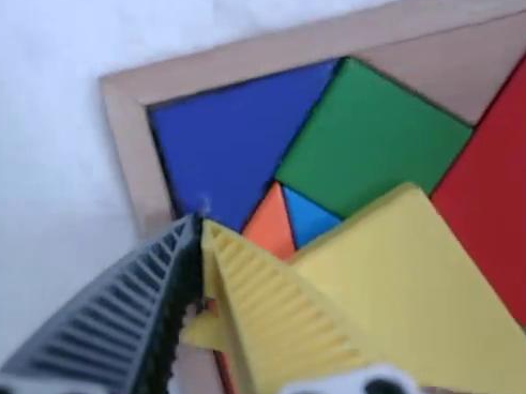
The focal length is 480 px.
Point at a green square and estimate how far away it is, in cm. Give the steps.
Position in the image: (374, 135)
Opposite edges: (336, 216), (410, 91)
Span in the image = sqrt((410 - 336)^2 + (216 - 91)^2) = 145 px
True span ≈ 3.5 cm
Distance = focal length * true span / span in the image = 480 * 3.5 / 145 = 11.6 cm
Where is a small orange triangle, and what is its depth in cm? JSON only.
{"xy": [263, 223], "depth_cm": 12.2}
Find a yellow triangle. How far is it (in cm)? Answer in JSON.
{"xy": [434, 286], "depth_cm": 11.2}
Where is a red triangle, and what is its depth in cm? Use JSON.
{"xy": [519, 168], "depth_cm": 11.7}
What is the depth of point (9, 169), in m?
0.135
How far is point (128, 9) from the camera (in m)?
0.128
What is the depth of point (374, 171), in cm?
11.8
